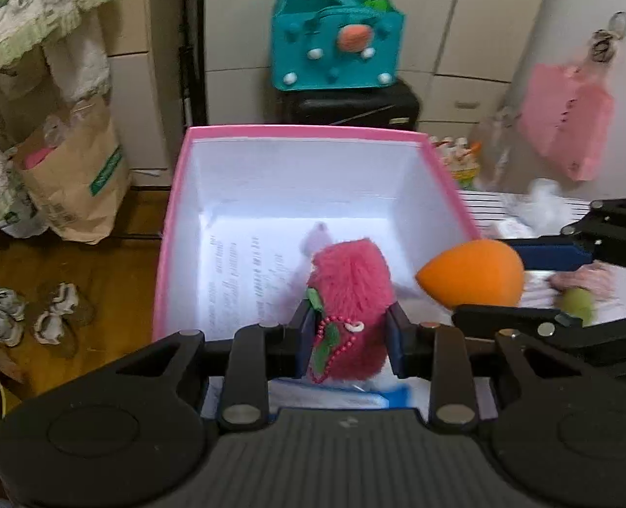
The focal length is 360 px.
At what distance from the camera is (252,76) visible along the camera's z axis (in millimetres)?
905

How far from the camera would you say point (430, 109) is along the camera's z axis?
1126 mm

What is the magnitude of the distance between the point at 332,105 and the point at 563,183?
751 mm

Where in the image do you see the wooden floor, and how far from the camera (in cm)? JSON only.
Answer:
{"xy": [98, 273], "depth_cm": 103.8}

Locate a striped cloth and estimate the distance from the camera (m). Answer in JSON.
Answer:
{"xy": [488, 205], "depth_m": 0.419}

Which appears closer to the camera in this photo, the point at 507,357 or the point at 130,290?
the point at 507,357

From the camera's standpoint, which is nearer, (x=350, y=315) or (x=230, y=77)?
(x=350, y=315)

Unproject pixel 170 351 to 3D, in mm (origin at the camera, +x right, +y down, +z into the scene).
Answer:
(-40, 28, 94)

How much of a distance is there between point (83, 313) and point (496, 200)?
42.55 inches

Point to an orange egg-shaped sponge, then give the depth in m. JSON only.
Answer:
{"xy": [471, 273], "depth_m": 0.151}

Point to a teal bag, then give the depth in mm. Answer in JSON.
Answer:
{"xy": [336, 45], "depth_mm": 699}

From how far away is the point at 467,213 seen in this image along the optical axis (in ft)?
0.803

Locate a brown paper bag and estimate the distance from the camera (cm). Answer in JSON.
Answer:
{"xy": [73, 176], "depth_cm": 76.6}

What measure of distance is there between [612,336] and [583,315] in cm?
26.0

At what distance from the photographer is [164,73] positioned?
0.993 m

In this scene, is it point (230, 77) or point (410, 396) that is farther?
point (230, 77)

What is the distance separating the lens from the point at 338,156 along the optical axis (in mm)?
308

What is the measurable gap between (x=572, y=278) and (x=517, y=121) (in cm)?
89.1

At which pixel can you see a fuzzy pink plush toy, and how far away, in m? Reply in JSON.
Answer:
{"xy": [349, 298], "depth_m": 0.139}

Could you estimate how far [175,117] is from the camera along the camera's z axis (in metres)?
1.162

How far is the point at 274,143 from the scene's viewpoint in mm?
291

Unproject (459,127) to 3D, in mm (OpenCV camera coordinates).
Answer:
(541, -466, 1215)

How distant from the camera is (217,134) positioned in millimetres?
275
